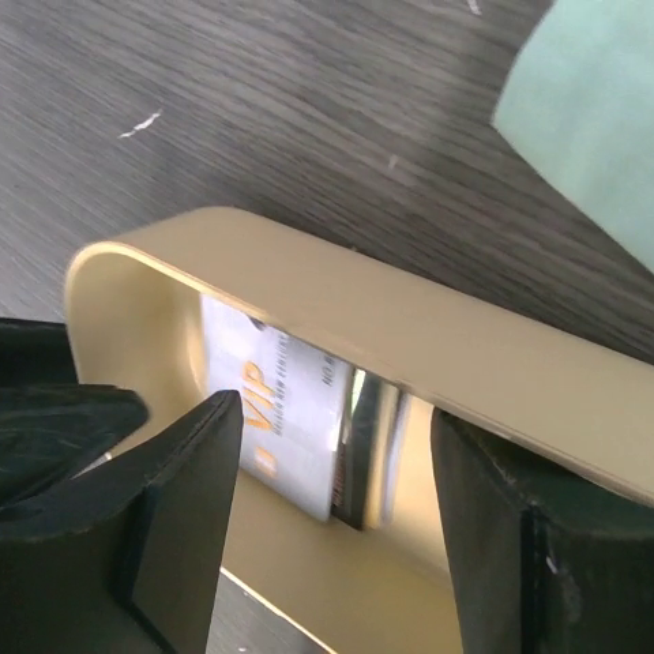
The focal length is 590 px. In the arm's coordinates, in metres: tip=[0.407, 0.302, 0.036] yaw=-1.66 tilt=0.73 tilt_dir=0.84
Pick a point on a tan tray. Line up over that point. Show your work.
Tan tray: pixel (634, 425)
Spot straight below the gripper: (351, 391)
Error right in the picture ~ 0.068 m
Error up in the picture ~ 0.025 m (measured in the arm's xy plane; from this camera angle, the point appears below the landing spot)
Picture right, in the arm's axes = (cos(yaw), sin(yaw)) = (cos(-1.66), sin(-1.66)) = (-0.089, -0.996)
Picture up, in the arm's axes = (-sin(yaw), cos(yaw)) = (0.996, -0.089)
Move = error right * picture right + error up * picture up = 0.068 * (-0.089, -0.996) + 0.025 * (0.996, -0.089) = (0.019, -0.070) m
Goal = tip + move = (0.407, 0.302) + (0.019, -0.070) = (0.426, 0.232) m
Length of the move = sqrt(0.019**2 + (-0.070)**2) = 0.073 m
Lined up to begin with (within 0.02 m)? 0.073 >= 0.02, so no
